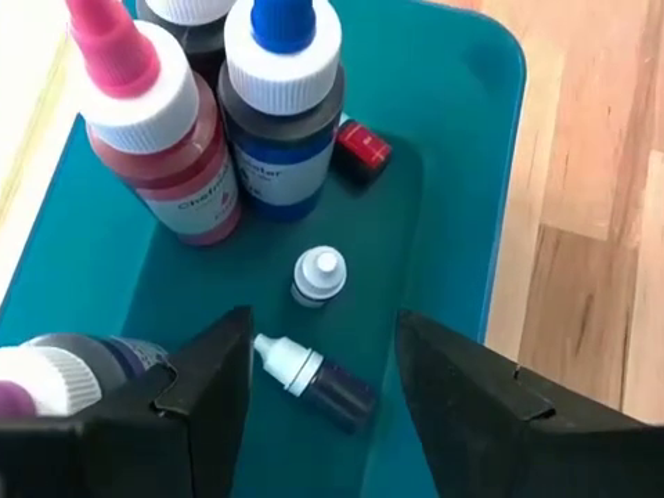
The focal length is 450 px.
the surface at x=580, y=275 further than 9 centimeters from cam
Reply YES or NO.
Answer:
YES
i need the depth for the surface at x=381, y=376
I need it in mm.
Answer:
178 millimeters
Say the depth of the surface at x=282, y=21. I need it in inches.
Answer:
4 inches
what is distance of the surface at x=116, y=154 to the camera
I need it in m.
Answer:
0.10 meters
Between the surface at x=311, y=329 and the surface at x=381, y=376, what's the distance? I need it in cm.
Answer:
3 centimeters
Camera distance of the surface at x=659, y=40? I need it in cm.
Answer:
23 centimeters
